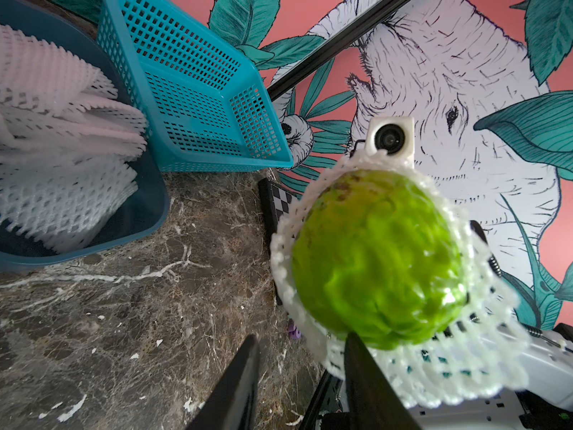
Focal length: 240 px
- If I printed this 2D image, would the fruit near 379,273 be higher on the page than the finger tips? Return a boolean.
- True.
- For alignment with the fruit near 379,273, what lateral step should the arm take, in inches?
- Right 1.0 inches.
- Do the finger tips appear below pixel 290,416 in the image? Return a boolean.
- False.
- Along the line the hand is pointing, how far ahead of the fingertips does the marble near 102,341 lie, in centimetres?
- 10.1 centimetres.
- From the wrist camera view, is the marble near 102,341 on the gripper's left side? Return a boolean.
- True
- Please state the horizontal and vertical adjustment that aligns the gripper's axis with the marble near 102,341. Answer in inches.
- Left 8.0 inches; down 5.4 inches.
